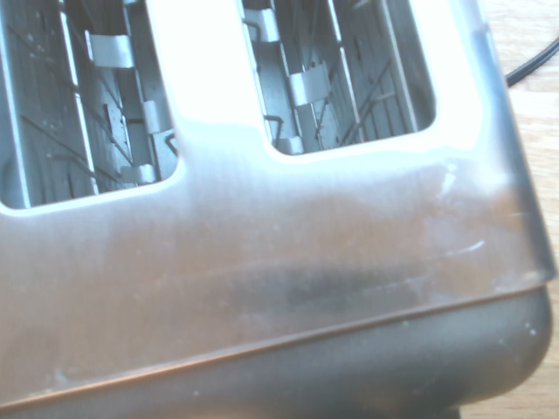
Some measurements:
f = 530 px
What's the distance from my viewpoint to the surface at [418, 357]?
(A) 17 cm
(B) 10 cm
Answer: B
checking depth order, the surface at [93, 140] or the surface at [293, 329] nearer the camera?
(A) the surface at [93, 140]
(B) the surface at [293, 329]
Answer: B
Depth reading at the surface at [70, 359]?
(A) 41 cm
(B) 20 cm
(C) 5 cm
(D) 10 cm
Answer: D
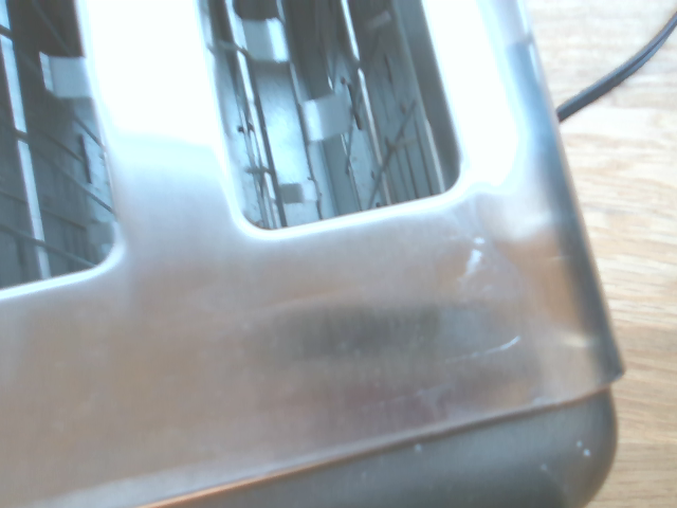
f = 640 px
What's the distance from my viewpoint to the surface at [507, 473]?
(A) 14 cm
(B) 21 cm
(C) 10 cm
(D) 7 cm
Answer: C
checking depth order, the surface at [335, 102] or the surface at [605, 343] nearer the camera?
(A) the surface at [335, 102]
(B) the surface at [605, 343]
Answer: B
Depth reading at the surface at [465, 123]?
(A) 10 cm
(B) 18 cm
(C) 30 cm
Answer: A
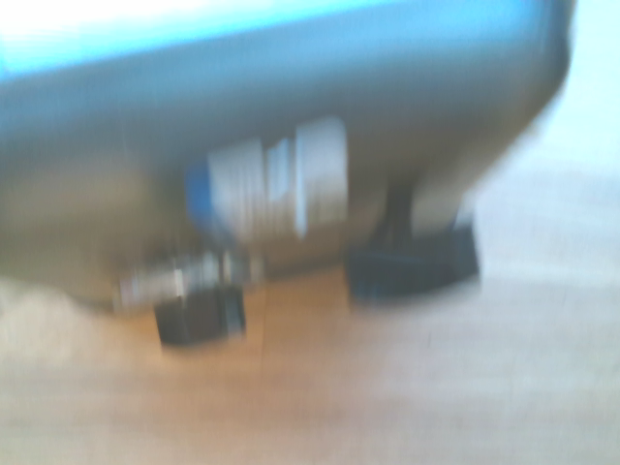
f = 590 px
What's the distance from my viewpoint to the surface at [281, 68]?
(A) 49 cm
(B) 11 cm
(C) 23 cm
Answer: B
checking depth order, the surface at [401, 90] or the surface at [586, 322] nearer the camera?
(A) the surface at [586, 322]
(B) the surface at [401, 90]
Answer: B
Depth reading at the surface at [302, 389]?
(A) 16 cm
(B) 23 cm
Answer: B
